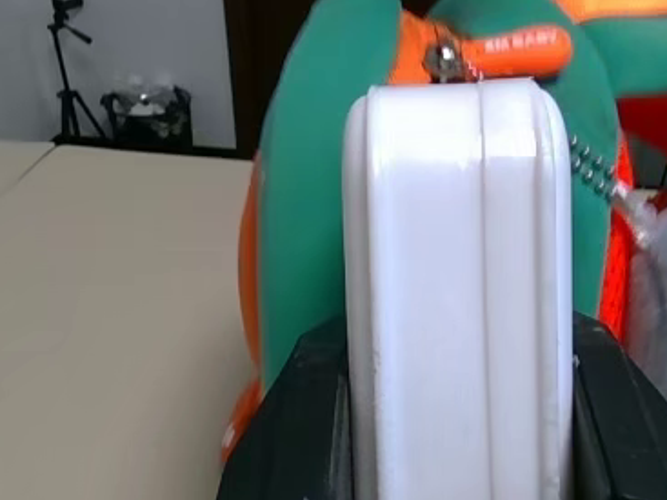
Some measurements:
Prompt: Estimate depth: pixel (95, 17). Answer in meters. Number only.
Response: 2.314

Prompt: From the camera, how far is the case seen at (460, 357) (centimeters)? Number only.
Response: 9.1

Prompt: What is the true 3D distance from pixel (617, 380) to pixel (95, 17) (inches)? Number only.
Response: 96.6

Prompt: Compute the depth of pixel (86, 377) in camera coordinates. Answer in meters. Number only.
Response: 0.415

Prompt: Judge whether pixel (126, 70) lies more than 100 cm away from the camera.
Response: yes

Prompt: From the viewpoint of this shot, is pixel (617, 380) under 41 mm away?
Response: no

